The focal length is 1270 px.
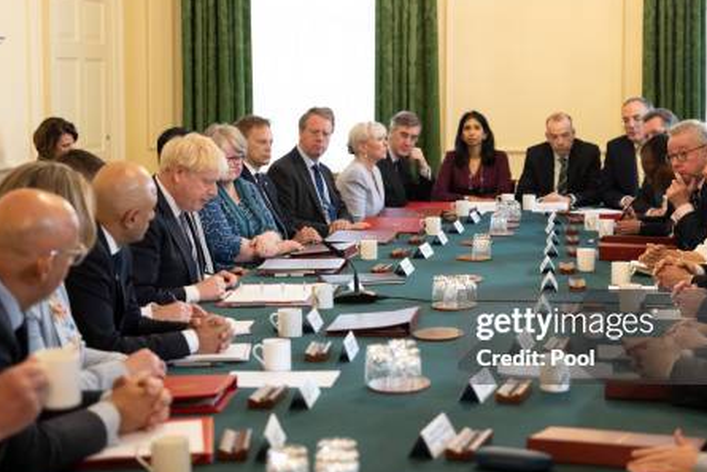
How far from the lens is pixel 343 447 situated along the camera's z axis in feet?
7.92

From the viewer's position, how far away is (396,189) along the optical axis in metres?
9.10

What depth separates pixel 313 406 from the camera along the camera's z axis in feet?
10.4

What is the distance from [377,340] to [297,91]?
7.00 metres

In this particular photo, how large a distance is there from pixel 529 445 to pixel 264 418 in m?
0.67

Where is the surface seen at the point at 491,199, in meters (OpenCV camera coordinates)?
(0.99, -0.26, 9.10)

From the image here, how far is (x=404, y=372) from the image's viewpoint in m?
3.35

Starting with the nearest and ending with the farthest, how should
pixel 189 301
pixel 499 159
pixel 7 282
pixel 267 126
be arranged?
pixel 7 282, pixel 189 301, pixel 267 126, pixel 499 159

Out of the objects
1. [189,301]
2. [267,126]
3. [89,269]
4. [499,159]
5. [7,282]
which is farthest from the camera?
[499,159]

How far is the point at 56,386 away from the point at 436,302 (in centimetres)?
244

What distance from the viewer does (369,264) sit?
19.0ft

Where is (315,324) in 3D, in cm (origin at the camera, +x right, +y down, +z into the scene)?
(-12, 29, 413)

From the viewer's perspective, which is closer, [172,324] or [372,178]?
[172,324]

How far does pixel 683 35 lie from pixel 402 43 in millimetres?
2250

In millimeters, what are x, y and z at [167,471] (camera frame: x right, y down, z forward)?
(-373, 472, 2551)

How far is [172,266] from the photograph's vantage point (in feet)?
16.7

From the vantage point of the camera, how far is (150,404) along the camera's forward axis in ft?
9.37

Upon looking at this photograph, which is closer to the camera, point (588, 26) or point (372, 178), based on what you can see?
point (372, 178)

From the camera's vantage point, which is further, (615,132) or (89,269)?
(615,132)

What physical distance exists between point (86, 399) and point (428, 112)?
7.73m

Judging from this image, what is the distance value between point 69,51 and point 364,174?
286cm

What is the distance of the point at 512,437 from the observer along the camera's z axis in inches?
114

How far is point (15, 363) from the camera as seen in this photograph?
2801 mm
